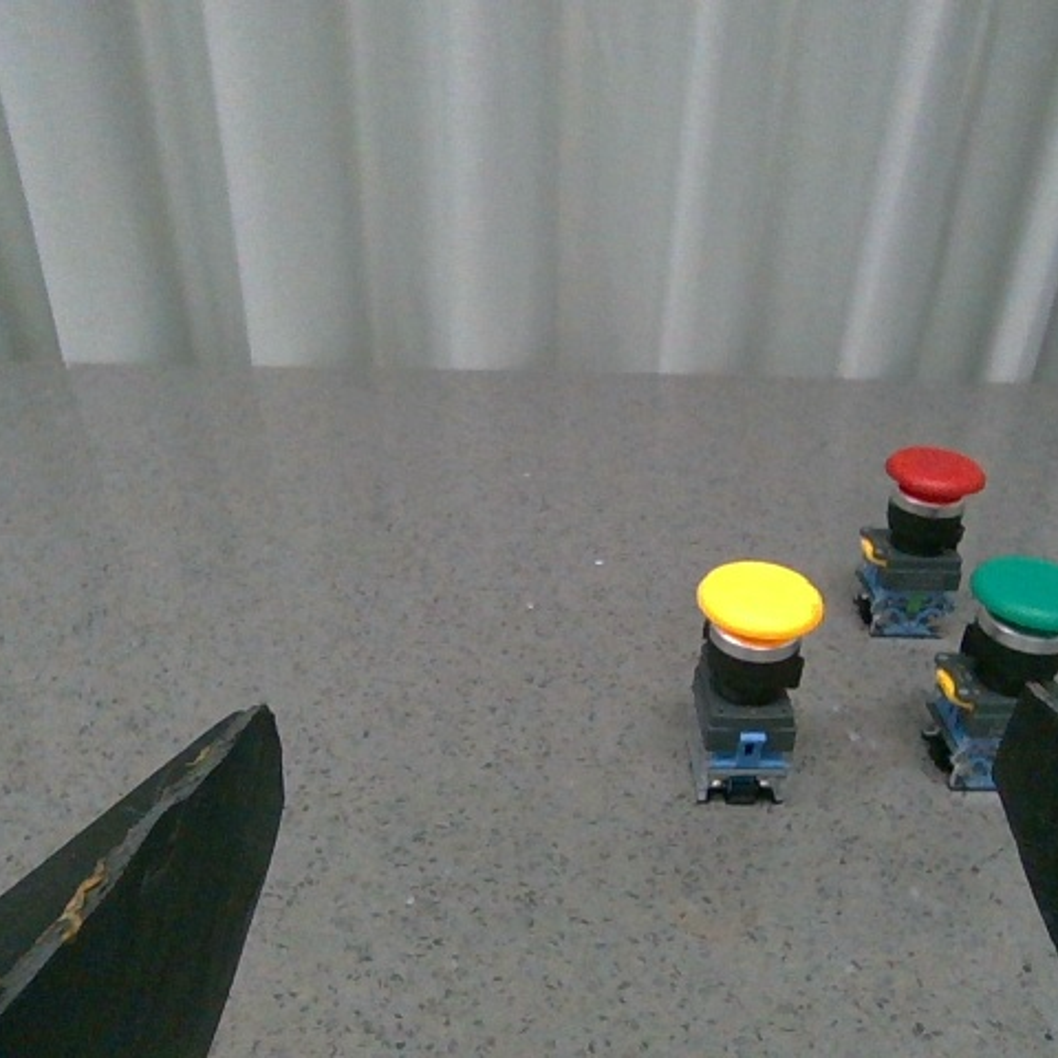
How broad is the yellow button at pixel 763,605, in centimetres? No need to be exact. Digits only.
4
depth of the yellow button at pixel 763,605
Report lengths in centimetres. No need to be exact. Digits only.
27
